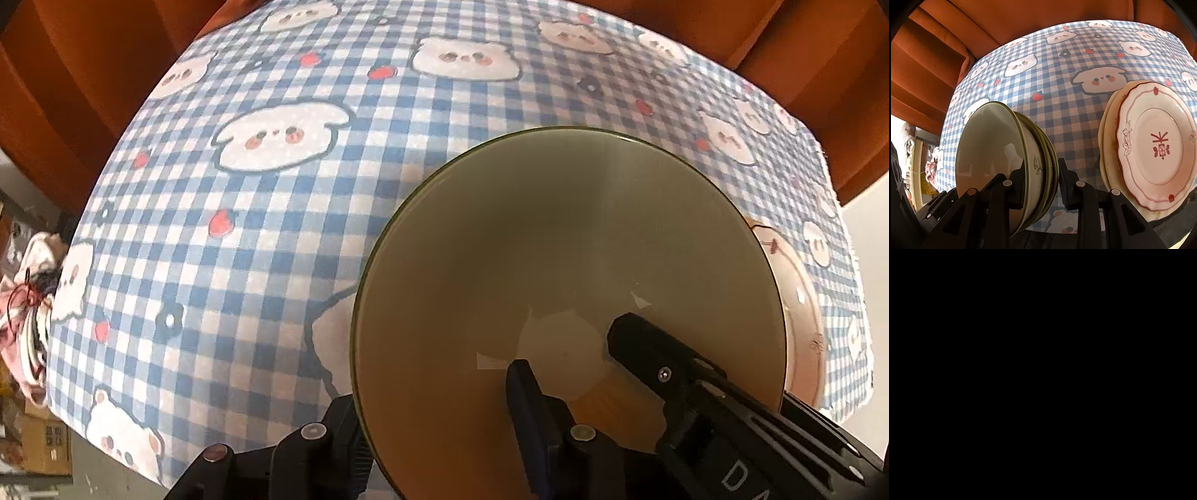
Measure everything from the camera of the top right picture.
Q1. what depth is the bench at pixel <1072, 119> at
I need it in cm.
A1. Depth: 18.8 cm.

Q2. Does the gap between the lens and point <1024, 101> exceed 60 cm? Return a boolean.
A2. False

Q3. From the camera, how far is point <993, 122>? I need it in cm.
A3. Around 11.9 cm.

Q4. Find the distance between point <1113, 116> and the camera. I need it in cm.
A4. I'd say 12.3 cm.

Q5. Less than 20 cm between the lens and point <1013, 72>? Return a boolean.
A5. False

